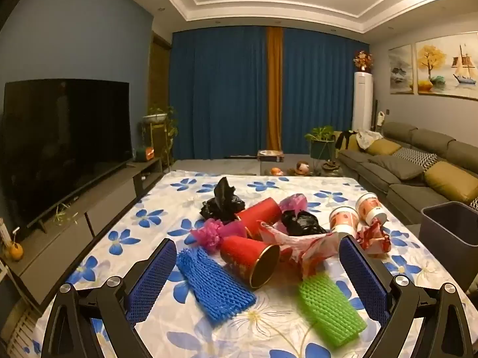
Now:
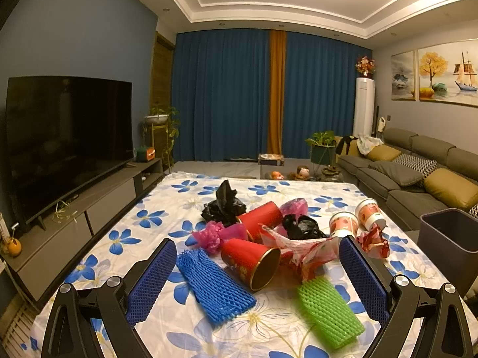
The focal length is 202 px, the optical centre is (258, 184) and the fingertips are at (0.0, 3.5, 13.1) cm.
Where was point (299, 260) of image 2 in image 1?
[298, 256]
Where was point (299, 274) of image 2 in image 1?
[299, 271]
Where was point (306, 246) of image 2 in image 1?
[306, 242]
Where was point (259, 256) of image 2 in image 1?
[258, 254]
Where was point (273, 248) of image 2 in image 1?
[273, 245]
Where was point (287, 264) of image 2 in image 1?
[287, 260]
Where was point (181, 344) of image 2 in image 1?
[181, 344]
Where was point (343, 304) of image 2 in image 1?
[344, 301]
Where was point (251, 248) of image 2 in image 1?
[250, 245]
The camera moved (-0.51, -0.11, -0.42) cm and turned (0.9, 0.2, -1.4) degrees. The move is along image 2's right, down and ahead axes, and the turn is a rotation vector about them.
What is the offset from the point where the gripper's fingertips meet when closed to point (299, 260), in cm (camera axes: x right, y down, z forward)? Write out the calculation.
In image 1: (298, 256)
Lens distortion: small
With the camera's turn undone = (298, 256) rotated by (-0.9, -0.2, 1.4) degrees = (296, 261)
Shift in x = 296 − 299 = -3 px, too small to triangulate
Depth ≈ 28.1 cm
Right of the camera ≈ 6.1 cm
Down from the camera ≈ 11.4 cm
Offset = (right, down, depth) − fingertips = (6.1, 11.4, 28.1) − (0.0, 3.5, 13.1) = (6.1, 7.9, 15.0) cm
If I closed now, would that point be between the fingertips? no
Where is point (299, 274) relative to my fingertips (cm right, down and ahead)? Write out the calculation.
In image 1: (299, 271)
Lens distortion: small
With the camera's turn undone = (299, 271) rotated by (-0.9, -0.2, 1.4) degrees = (296, 276)
Shift in x = 296 − 299 = -3 px, too small to triangulate
Depth ≈ 30.9 cm
Right of the camera ≈ 6.9 cm
Down from the camera ≈ 15.2 cm
Offset = (right, down, depth) − fingertips = (6.9, 15.2, 30.9) − (0.0, 3.5, 13.1) = (6.9, 11.7, 17.8) cm
If I closed now, would that point be between the fingertips? no
